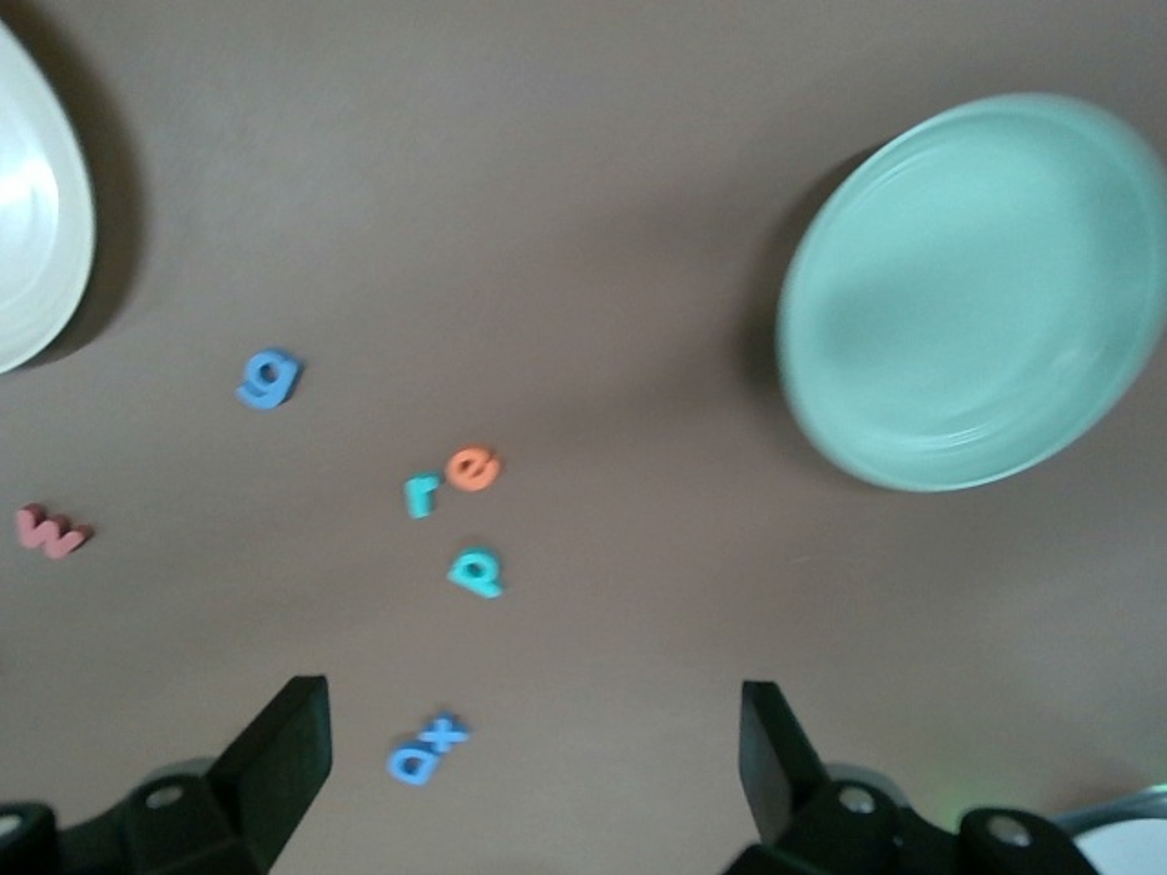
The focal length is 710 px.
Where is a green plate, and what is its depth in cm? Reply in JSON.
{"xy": [976, 292], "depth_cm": 37.4}
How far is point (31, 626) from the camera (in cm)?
43.5
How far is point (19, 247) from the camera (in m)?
0.34
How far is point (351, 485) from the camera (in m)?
0.41
